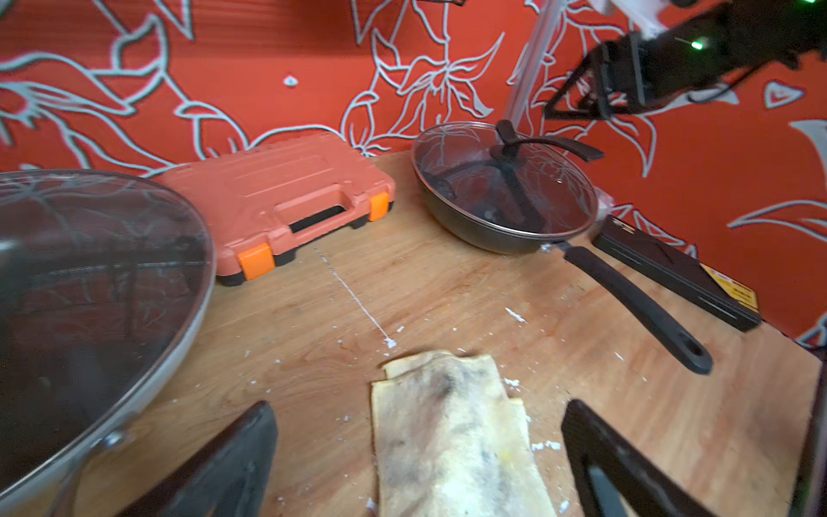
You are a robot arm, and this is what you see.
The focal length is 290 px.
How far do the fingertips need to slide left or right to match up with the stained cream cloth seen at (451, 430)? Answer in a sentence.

In the left-right direction, the stained cream cloth seen at (451, 430) is displaced from the claw by 0.029 m to the right.

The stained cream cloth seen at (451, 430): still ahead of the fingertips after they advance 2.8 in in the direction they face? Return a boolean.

True

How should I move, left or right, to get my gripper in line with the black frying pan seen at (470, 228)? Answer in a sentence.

Relative to the gripper, the black frying pan seen at (470, 228) is on the right.

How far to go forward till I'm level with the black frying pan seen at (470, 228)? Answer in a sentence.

Along the tool axis, the black frying pan seen at (470, 228) sits beyond the tool tip by 0.312 m.

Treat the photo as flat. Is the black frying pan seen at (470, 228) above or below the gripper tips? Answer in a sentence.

The black frying pan seen at (470, 228) appears above the gripper tips in the photo.

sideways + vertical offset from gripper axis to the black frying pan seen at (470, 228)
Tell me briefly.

Shift 0.073 m to the right and 0.070 m down.

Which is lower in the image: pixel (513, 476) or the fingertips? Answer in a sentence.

Pixel (513, 476) is lower in the image.

